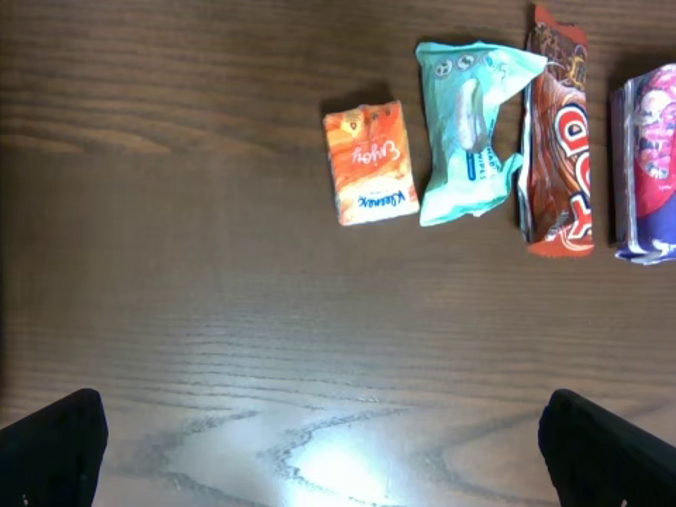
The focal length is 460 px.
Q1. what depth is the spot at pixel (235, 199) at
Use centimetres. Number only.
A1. 31.9

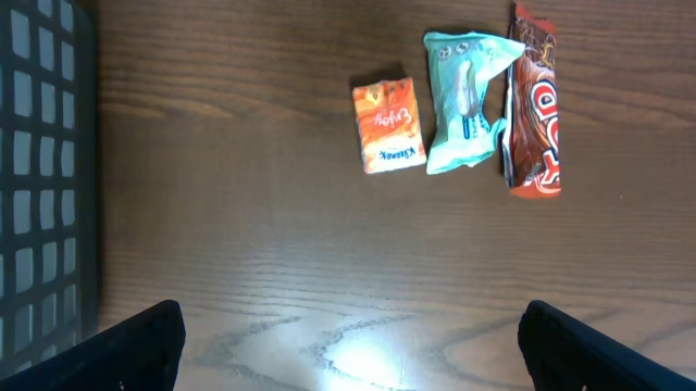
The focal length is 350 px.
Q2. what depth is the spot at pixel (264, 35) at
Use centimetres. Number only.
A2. 31.7

